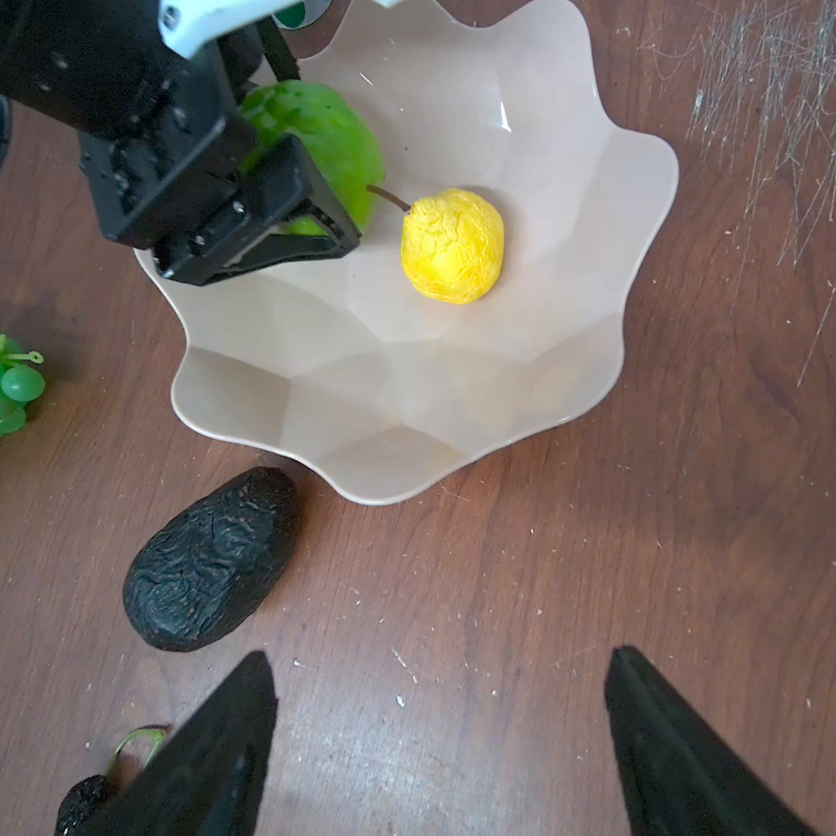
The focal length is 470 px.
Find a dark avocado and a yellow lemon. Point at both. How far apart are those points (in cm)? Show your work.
Dark avocado: pixel (205, 570), depth: about 20.7 cm
Yellow lemon: pixel (451, 224), depth: about 22.0 cm
Offset across the image: about 18.3 cm
Depth offset = 22.0 - 20.7 = 1.3 cm
Straight-line distance = sqrt(offset across the image^2 + depth offset^2) = sqrt(18.3^2 + 1.3^2) = 18.3 cm
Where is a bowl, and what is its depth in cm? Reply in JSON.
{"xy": [372, 381], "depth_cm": 25.2}
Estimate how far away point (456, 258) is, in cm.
22.4
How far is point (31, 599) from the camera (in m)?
0.276
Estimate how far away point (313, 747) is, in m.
0.233
